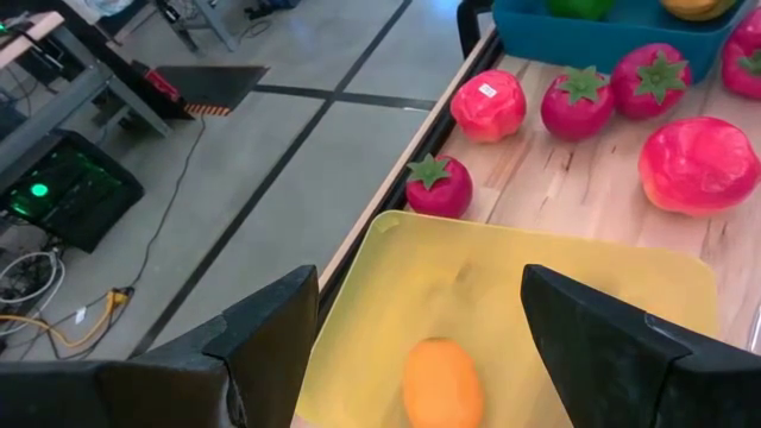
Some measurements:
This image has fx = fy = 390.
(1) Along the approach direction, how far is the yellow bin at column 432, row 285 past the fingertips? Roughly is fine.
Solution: 233 mm
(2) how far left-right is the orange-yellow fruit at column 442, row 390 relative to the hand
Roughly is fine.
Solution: 31 mm to the right
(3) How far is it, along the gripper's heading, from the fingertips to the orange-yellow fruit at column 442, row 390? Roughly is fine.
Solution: 116 mm
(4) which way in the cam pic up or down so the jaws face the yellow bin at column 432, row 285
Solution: down
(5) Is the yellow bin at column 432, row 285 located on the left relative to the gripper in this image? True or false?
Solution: false
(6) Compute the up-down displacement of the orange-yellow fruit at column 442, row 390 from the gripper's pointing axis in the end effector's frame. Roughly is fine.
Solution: 151 mm down
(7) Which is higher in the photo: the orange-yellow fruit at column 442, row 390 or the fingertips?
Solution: the fingertips
